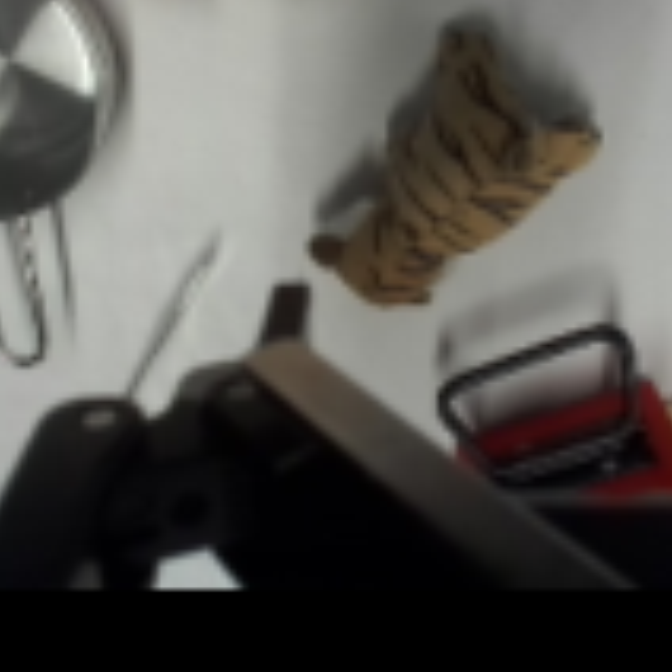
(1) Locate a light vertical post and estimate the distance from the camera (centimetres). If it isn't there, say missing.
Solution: missing
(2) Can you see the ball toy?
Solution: no
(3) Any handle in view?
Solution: yes
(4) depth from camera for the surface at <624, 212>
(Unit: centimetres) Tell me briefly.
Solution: Roughly 39.7 centimetres.
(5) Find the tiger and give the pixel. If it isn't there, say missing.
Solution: <459, 161>
